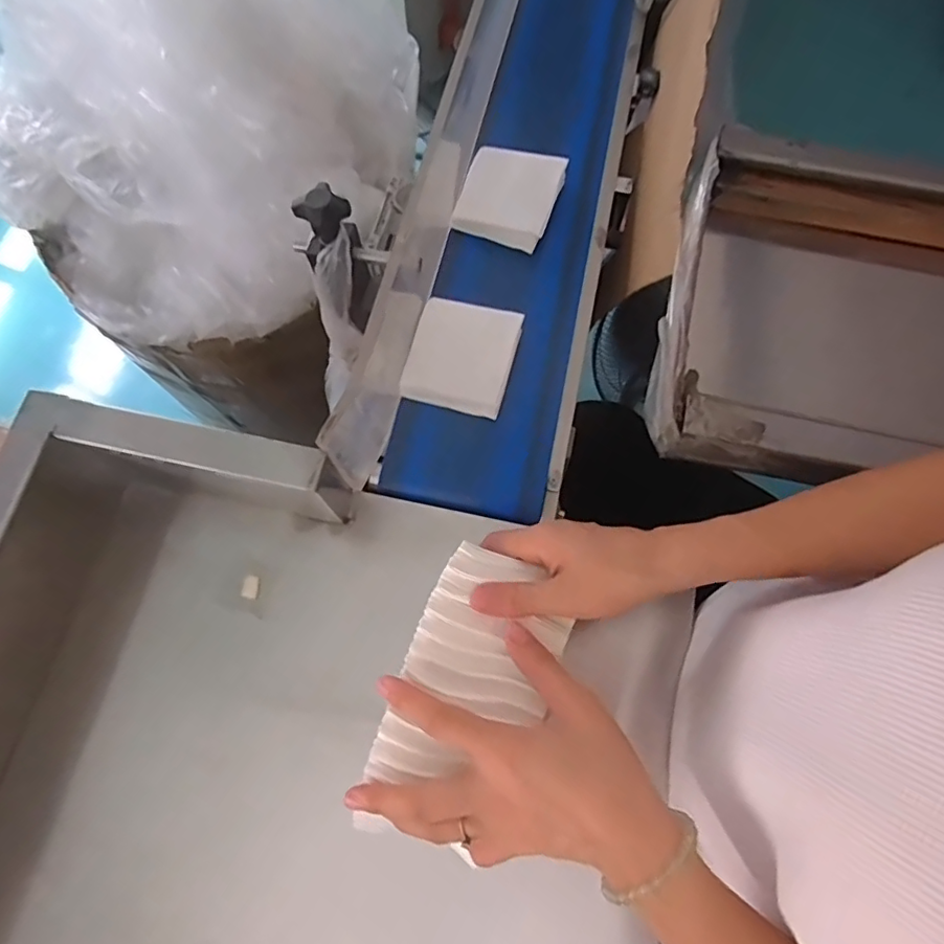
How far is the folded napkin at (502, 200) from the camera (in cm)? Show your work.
Opposite edges: (531, 152), (500, 245)
Real size ≈ 9.9 cm
Apparent size = √((531 - 500)² + (245 - 152)²) = 98 px
Focal length ≈ 590 px
Distance from the camera = focal length · real size / apparent size = 590 · 9.9 / 98 = 59.6 cm
